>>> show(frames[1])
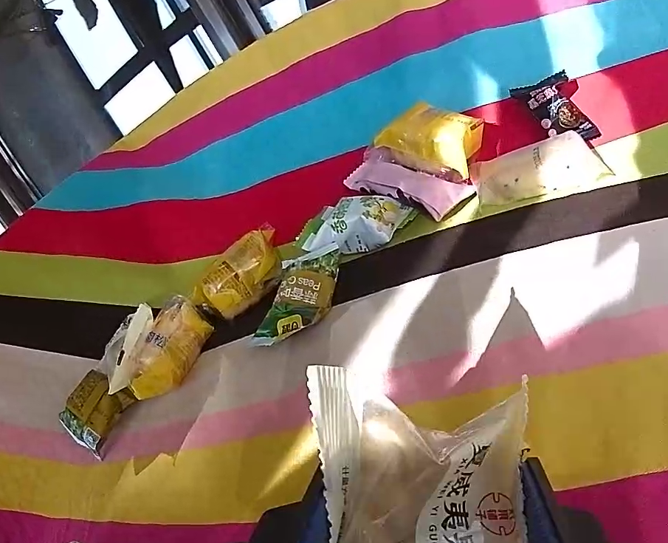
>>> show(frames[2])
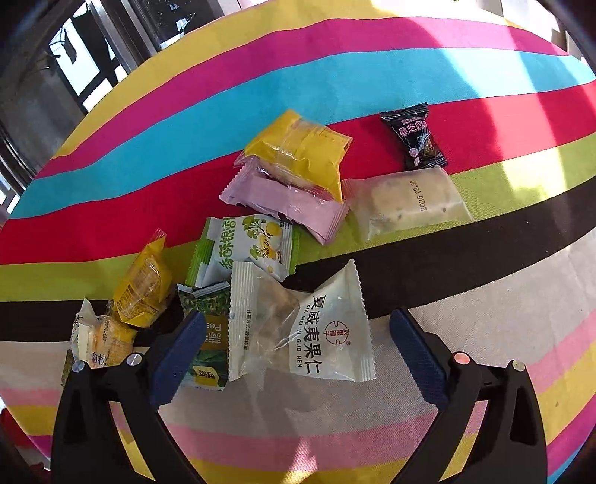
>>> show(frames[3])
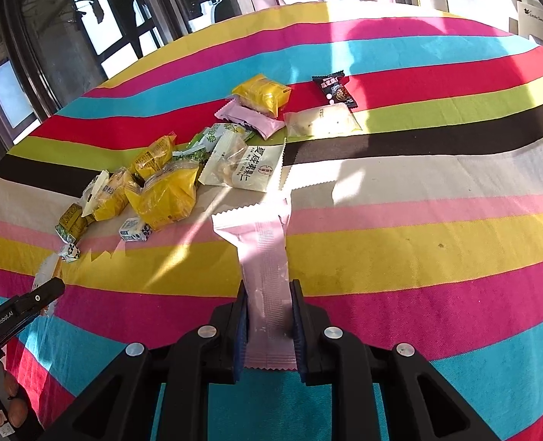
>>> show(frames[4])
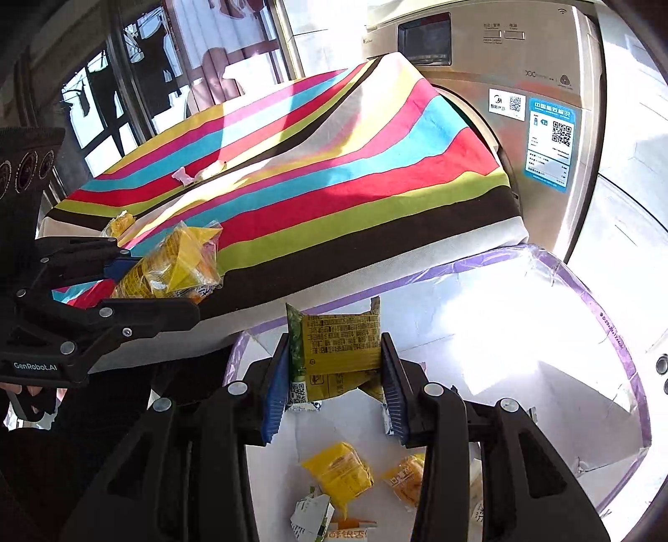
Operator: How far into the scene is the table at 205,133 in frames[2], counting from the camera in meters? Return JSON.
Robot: {"result_m": 0.175}
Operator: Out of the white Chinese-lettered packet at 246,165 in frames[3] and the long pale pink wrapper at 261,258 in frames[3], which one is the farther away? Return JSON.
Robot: {"result": "white Chinese-lettered packet"}
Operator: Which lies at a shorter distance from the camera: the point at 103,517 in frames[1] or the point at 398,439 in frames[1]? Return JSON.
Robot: {"result": "point at 398,439 in frames[1]"}
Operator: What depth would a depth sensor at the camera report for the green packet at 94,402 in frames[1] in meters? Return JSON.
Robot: {"result_m": 0.289}
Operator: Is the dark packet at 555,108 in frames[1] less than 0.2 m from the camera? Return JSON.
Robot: {"result": false}
